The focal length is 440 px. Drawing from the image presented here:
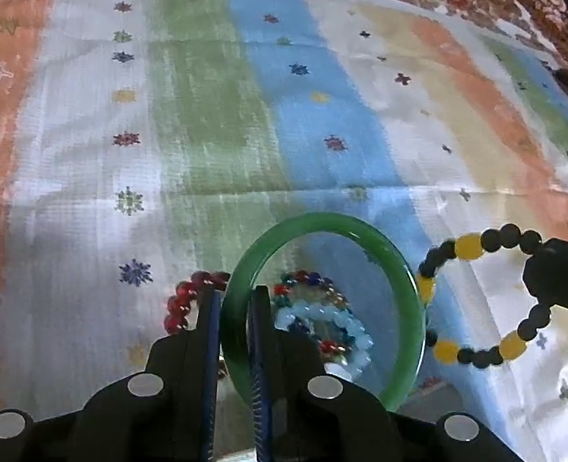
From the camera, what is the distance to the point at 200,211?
0.325m

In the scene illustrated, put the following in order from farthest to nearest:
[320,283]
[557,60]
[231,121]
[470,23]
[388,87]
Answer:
[557,60]
[470,23]
[388,87]
[231,121]
[320,283]

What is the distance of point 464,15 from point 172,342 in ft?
3.132

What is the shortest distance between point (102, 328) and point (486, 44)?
832 millimetres

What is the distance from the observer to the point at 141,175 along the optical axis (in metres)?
0.323

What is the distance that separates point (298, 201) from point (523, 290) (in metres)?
0.240

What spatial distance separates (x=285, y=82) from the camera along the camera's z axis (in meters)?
0.447

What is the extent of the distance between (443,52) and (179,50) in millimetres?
442

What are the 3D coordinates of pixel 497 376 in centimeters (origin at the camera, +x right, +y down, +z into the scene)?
(17.7, 12.1, 32.0)

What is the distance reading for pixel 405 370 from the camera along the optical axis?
14.3 centimetres

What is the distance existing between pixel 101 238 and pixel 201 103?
0.169 meters

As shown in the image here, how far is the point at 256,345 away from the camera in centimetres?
9.5

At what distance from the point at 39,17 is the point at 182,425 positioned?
0.485 meters

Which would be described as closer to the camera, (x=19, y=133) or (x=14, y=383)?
(x=14, y=383)

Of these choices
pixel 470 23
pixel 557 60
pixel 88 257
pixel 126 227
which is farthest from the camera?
pixel 557 60

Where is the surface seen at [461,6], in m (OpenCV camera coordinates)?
(0.412, -0.484, 0.839)

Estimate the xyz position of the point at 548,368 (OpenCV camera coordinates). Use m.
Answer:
(0.245, 0.128, 0.340)

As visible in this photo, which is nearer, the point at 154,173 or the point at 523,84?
the point at 154,173

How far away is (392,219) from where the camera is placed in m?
0.384

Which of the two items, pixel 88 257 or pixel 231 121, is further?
pixel 231 121

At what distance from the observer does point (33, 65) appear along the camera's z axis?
350mm

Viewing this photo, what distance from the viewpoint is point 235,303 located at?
0.125 m

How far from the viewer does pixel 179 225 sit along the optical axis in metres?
0.312
